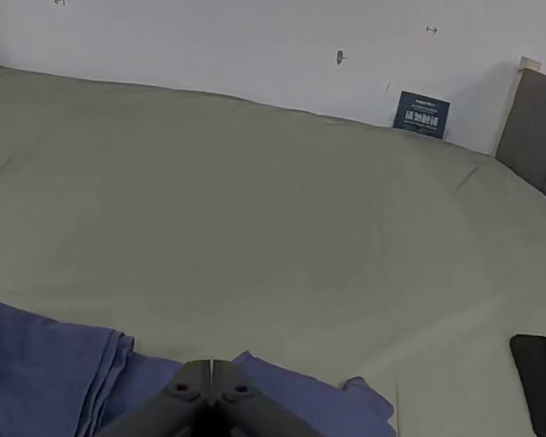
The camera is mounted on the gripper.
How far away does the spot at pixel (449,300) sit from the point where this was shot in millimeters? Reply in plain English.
About 490 millimetres from the camera.

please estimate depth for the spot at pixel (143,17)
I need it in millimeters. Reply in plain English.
Depth: 1097 millimetres.

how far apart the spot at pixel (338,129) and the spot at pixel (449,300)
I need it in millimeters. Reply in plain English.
Somewhere around 662 millimetres.

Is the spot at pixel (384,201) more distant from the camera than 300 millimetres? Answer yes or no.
yes

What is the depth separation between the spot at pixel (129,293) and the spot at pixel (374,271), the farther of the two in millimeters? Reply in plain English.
120 millimetres more distance.

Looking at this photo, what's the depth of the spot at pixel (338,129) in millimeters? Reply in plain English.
The camera is 1046 millimetres from the spot at pixel (338,129).

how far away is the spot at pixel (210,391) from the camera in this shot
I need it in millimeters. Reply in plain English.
Depth: 86 millimetres.

